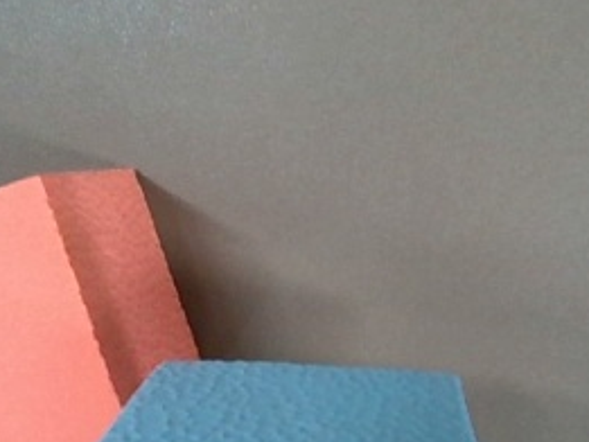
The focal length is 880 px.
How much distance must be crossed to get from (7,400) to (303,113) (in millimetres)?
100

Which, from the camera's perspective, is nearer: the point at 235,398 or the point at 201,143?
the point at 235,398

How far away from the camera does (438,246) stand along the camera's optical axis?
226 millimetres

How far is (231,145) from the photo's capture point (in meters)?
0.231

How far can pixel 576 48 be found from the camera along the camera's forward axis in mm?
218

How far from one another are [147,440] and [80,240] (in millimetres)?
71

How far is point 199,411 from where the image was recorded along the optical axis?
0.142 meters

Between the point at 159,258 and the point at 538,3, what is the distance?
11.5 cm

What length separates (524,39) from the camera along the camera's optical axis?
21.9cm

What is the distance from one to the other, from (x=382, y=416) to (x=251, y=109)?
110mm

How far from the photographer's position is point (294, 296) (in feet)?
0.760

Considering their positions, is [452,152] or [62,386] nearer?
[62,386]

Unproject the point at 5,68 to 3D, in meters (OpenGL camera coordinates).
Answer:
(-0.075, 0.039, -0.237)

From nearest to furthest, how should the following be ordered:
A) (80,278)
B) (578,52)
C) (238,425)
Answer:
(238,425)
(80,278)
(578,52)

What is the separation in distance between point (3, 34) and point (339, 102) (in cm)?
8.9

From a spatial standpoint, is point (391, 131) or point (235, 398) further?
point (391, 131)

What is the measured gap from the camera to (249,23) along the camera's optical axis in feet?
0.748

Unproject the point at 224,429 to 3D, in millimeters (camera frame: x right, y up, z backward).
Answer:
(-11, -33, -136)

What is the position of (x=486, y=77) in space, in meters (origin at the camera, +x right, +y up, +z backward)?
(0.048, 0.035, -0.221)

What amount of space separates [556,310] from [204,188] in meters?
0.097

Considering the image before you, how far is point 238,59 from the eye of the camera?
0.751 ft

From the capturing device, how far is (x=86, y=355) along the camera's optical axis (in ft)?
0.604

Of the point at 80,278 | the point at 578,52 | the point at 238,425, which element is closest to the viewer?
the point at 238,425
